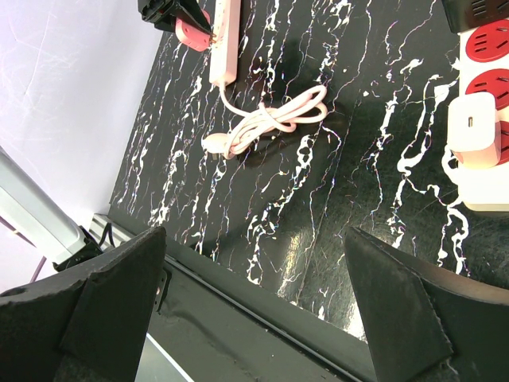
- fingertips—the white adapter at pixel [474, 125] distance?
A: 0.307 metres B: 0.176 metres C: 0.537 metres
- B: 0.176 metres
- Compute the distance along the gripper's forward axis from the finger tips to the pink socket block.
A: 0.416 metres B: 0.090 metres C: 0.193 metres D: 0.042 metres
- A: 0.416 metres
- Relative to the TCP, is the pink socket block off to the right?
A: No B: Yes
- A: No
